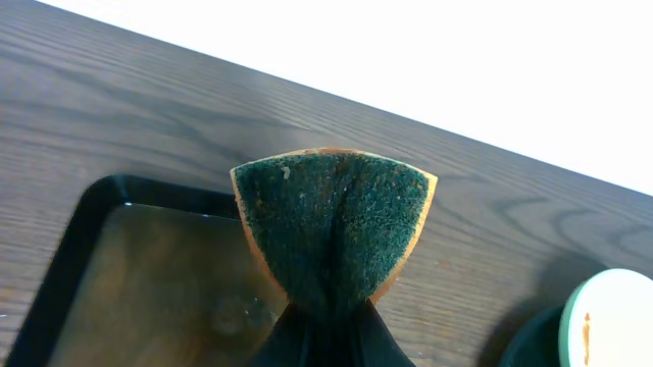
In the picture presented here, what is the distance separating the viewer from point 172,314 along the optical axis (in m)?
0.253

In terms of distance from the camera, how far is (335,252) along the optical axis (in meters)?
0.080

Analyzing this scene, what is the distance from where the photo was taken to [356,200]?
0.085 m

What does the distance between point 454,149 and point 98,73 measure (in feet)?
1.371

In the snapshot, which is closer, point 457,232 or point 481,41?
point 481,41

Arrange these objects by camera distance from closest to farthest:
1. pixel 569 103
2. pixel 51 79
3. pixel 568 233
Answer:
pixel 51 79 < pixel 569 103 < pixel 568 233

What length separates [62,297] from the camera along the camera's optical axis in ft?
0.735

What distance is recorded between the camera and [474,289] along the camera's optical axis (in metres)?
0.355

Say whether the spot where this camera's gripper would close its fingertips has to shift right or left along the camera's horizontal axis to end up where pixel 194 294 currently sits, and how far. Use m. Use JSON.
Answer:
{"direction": "left", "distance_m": 0.107}

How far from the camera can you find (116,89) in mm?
324

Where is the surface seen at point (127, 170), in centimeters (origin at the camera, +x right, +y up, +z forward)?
(-17.9, 1.2, 29.1)

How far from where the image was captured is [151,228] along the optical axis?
0.275 m

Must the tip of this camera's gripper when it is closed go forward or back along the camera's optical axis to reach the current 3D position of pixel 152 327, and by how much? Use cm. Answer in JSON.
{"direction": "forward", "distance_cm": 14.9}

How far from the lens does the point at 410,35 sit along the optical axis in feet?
1.085

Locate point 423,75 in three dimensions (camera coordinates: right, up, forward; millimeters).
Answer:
(106, 122, 371)

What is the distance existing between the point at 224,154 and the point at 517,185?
1.261 ft

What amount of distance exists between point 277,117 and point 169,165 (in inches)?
4.91

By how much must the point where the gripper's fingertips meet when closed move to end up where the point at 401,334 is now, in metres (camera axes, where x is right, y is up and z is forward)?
(0.068, -0.106, 0.212)

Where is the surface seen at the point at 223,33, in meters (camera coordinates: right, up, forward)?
(-0.114, 0.163, 0.356)

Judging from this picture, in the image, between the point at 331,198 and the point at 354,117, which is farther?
the point at 354,117

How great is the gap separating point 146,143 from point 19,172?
94 millimetres

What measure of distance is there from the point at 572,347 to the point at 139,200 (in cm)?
42.7

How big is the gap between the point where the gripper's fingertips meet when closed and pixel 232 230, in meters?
0.218

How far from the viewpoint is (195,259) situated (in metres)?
0.275

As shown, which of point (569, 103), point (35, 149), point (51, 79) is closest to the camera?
point (35, 149)

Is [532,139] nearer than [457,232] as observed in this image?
No

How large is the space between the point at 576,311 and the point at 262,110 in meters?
0.392
